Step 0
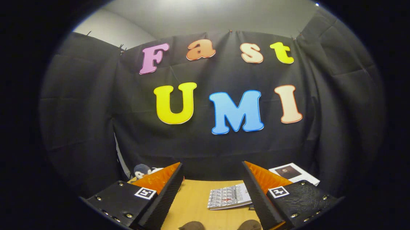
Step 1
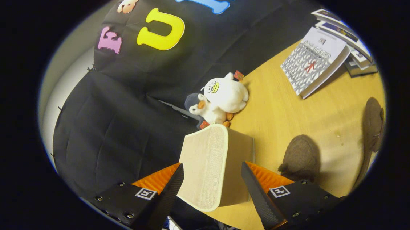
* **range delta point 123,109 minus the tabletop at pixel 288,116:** 59.5cm
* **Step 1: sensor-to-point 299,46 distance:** 23.1cm
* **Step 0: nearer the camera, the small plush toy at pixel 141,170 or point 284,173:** point 284,173
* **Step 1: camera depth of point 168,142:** 97.9cm
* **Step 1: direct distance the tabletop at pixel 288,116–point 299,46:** 27.8cm
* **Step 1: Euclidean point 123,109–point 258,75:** 107.1cm
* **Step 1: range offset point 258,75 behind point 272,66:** 6.9cm
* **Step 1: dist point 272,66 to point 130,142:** 113.1cm
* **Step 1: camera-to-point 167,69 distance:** 76.4cm
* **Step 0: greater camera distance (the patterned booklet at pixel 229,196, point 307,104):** point 307,104
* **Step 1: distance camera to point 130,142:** 83.8cm
